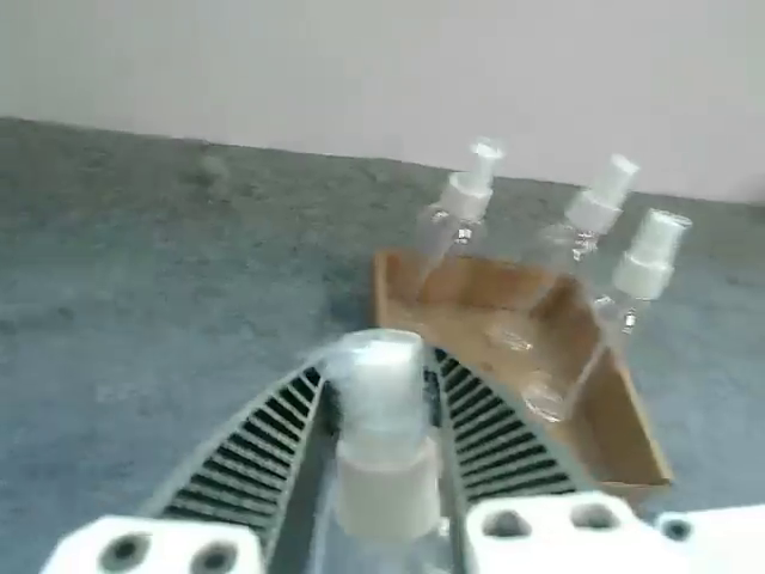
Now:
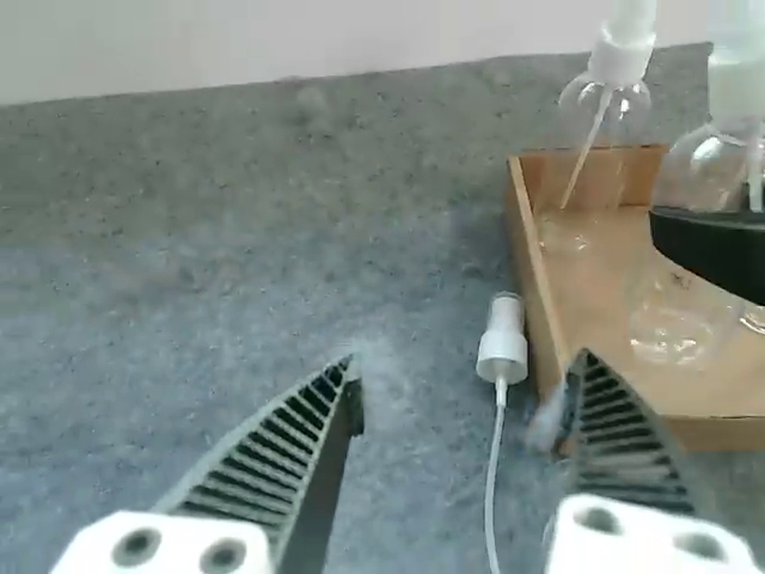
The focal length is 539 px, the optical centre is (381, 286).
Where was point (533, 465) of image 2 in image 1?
hidden
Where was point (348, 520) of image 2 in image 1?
hidden
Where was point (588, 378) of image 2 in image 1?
on the gripper
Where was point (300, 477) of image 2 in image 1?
on the gripper
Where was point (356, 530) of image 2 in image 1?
hidden
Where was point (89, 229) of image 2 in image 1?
out of view
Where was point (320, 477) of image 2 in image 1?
on the gripper
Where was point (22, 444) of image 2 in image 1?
out of view
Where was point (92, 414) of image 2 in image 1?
out of view
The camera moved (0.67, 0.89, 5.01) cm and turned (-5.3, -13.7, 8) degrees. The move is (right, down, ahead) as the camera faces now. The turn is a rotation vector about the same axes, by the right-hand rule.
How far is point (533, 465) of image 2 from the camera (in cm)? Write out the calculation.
Match in image 1: hidden, so can't triangulate
Depth by eye ≈ 22.9 cm
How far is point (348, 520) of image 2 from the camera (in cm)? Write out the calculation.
Match in image 1: hidden, so can't triangulate
Depth by eye ≈ 21.8 cm
